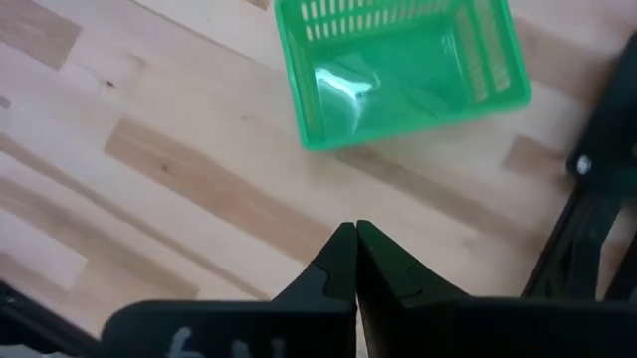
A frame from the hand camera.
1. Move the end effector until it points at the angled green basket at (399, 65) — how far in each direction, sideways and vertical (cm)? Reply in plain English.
5.4 cm right and 5.2 cm up, then it's aligned.
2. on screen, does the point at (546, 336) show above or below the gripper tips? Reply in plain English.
The point at (546, 336) appears below the gripper tips in the image.
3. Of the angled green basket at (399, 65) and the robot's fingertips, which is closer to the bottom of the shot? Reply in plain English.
The robot's fingertips are nearer the bottom of the shot than the angled green basket at (399, 65).
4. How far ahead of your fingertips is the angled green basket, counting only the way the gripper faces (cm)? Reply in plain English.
About 19.0 cm along the axis.
